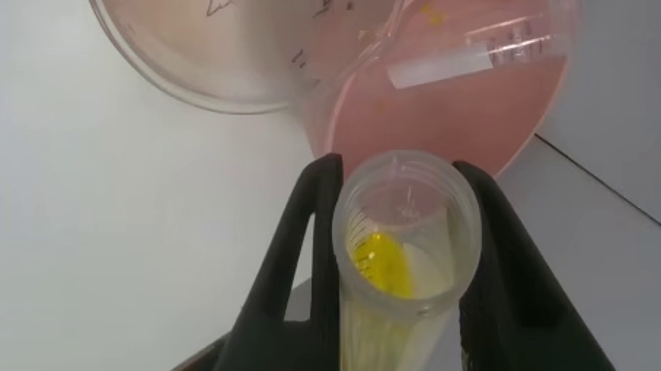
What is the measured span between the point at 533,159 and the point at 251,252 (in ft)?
0.88

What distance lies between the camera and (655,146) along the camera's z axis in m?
0.31

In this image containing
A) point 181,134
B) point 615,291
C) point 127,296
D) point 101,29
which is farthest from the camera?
point 615,291

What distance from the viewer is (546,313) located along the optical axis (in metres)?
0.08

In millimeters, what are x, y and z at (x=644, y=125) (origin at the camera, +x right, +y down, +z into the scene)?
(215, -41, 311)

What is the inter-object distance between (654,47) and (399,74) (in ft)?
0.53

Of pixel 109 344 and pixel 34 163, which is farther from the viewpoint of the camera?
pixel 109 344

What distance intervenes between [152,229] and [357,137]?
129 mm

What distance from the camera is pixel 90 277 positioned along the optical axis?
27.2 cm

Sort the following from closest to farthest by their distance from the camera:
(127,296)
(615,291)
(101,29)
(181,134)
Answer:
(101,29), (181,134), (127,296), (615,291)

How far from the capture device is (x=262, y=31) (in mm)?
232

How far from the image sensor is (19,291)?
0.832 ft

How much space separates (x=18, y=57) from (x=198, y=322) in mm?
221

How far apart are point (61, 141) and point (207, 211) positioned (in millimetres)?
91

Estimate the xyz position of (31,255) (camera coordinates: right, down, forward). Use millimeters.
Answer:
(-150, 35, 244)

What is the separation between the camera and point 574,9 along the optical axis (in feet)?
0.73

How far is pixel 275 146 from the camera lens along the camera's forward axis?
28.1 centimetres

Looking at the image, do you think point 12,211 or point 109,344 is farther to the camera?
point 109,344

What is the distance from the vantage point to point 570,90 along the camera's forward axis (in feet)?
1.17

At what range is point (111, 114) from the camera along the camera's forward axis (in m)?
0.22

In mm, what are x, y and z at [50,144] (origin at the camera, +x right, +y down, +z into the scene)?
(-123, -18, 214)

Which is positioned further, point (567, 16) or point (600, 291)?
point (600, 291)

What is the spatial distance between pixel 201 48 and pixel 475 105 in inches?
6.39
